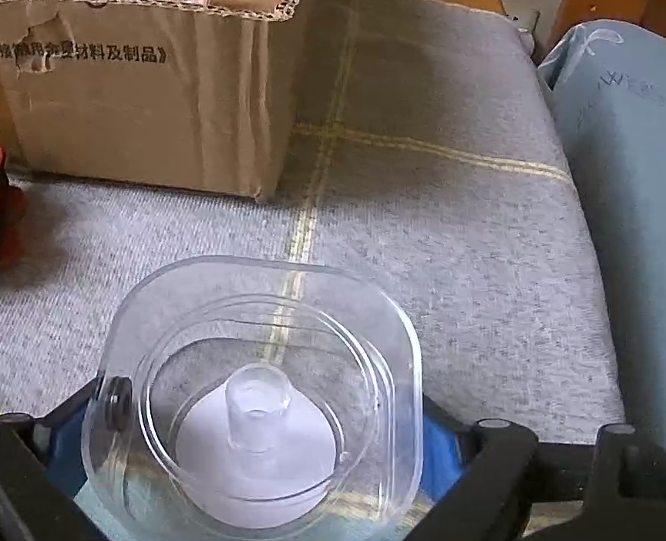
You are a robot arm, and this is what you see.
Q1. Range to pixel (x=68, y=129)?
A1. Its depth is about 7 in.

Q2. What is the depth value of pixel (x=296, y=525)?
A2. 5 in or so.

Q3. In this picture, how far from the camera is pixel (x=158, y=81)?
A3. Somewhere near 6 in.

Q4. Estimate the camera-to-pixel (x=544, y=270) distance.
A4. I'd estimate 8 in.

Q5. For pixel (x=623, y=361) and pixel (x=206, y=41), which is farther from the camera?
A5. I'd go with pixel (x=623, y=361).

